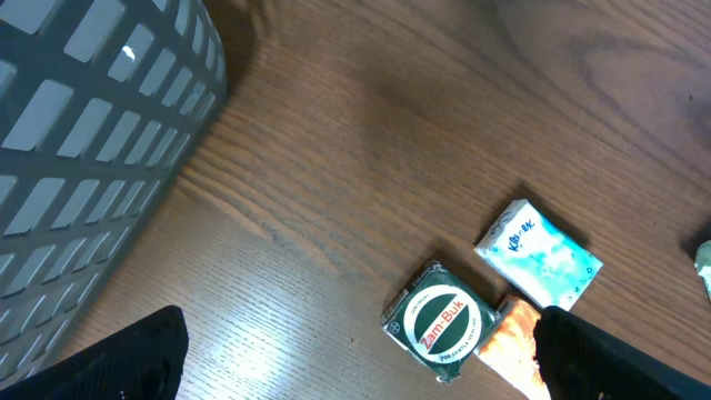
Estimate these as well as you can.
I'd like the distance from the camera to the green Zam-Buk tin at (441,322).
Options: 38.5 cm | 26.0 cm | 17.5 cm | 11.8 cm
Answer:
26.0 cm
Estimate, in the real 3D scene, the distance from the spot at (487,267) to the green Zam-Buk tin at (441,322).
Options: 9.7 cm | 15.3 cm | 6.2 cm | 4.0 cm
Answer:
6.2 cm
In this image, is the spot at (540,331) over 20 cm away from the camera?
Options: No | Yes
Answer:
No
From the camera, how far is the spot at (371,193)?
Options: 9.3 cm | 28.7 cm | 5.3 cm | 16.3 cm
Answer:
28.7 cm
